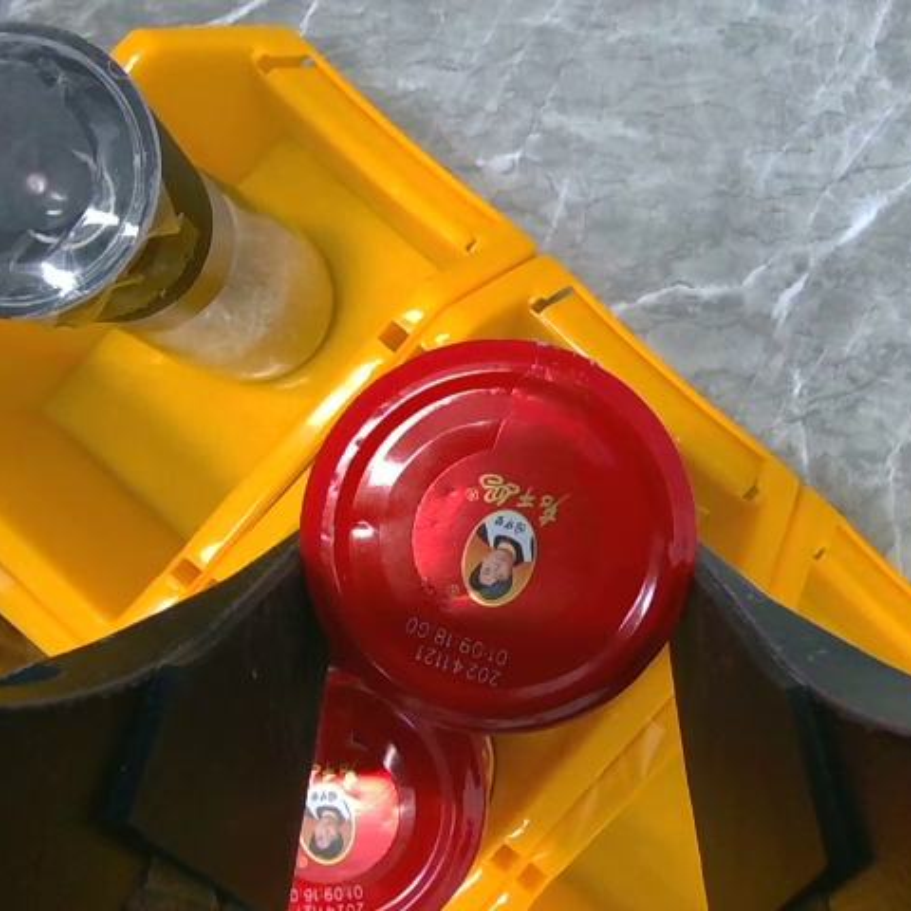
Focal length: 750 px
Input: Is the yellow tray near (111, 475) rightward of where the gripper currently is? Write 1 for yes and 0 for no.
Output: 0
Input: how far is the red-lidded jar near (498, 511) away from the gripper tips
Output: My estimate: 2.9cm.
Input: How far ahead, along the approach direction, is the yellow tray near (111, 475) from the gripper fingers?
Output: Looks like 9.2cm.
